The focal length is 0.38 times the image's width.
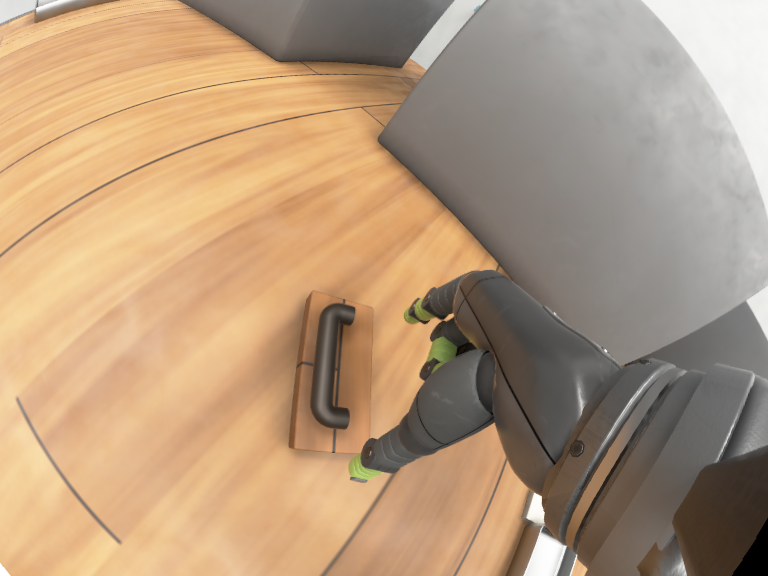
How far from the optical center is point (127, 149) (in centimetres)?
21.2

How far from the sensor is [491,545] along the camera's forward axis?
0.729 feet

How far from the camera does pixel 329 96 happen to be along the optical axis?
462mm

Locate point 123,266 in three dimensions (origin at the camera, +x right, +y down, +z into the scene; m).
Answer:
(-0.215, -0.018, 0.176)

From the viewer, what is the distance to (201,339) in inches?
7.62

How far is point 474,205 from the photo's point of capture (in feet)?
1.425

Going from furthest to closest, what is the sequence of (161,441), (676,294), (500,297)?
(676,294), (161,441), (500,297)

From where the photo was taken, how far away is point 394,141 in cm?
43.9

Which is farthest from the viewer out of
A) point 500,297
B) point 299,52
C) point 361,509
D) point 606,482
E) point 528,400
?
point 299,52

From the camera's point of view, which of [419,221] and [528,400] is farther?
[419,221]

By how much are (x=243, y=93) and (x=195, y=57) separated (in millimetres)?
165

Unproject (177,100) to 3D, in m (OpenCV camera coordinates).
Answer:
(-0.283, -0.257, 0.276)

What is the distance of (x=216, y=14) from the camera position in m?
0.412

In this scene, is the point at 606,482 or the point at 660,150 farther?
the point at 660,150

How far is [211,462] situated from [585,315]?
21.38 inches

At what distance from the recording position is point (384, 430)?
0.781ft

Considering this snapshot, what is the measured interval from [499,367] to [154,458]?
0.720 feet

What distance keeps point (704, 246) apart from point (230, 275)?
1.986 feet

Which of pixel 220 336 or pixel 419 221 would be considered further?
pixel 419 221

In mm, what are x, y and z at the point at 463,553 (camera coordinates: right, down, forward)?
(81, 269, 205)

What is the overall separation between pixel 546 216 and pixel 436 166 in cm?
18.5

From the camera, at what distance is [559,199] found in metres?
0.356

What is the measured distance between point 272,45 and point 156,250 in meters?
0.505
